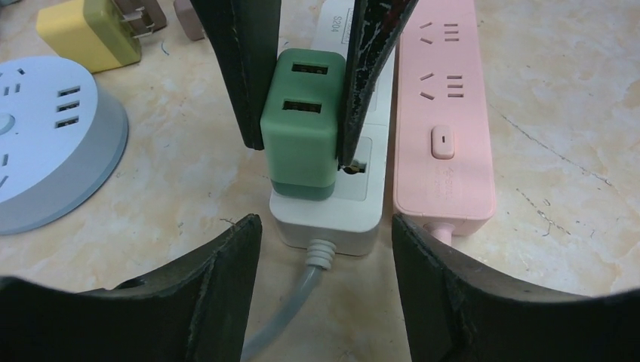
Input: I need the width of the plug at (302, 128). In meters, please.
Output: 0.023 meters
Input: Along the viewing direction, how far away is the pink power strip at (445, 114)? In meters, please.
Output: 0.163 meters
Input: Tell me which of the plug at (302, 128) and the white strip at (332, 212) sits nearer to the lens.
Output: the plug
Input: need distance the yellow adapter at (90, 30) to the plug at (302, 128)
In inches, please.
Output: 7.7 inches
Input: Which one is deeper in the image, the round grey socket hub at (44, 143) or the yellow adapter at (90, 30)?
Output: the yellow adapter
